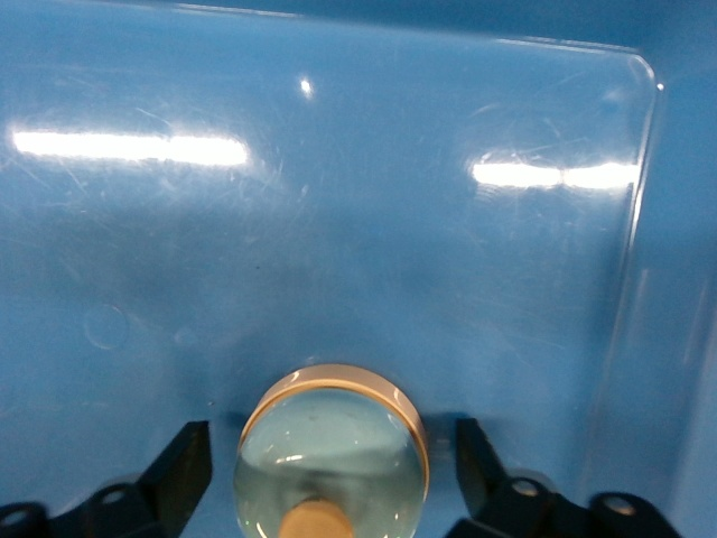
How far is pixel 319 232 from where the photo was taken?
0.467 ft

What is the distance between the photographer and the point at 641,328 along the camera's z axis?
0.13m

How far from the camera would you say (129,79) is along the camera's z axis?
140mm

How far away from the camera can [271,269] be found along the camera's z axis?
0.14 m

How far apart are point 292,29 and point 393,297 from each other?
0.09 m

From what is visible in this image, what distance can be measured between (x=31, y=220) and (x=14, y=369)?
0.06 meters

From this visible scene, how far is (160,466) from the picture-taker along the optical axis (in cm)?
11.9

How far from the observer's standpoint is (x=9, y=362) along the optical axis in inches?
6.15

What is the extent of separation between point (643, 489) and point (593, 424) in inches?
0.89

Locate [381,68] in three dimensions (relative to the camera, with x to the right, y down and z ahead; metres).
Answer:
(0.006, -0.063, 0.134)

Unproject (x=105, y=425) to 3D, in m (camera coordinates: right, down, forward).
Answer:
(-0.094, 0.057, 0.157)

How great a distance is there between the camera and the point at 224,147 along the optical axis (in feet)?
0.46

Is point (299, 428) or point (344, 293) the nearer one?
point (299, 428)

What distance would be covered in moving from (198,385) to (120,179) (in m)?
0.07

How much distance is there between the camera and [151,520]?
9.1 centimetres

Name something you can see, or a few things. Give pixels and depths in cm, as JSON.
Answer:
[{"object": "bell", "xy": [336, 420], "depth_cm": 12.3}]
